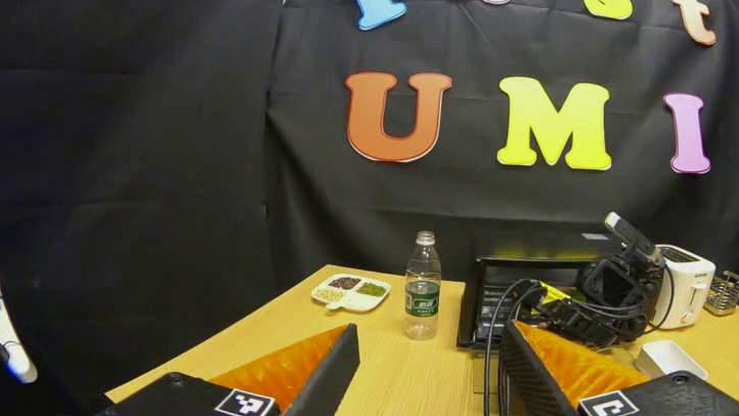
| the point at (553, 114) z distance from camera | 77.3 cm |
| the point at (501, 102) z distance from camera | 81.7 cm |
| measured distance the point at (553, 114) to the point at (501, 102) | 15.6 cm |
| viewer distance to the point at (656, 215) | 67.3 cm |
| the point at (685, 219) observed depth | 63.2 cm |
| spatial distance the point at (250, 232) to the point at (628, 94) | 122.7 cm |
| the point at (628, 94) camera range | 68.4 cm |
| the point at (250, 232) depth (from camera) | 93.7 cm |
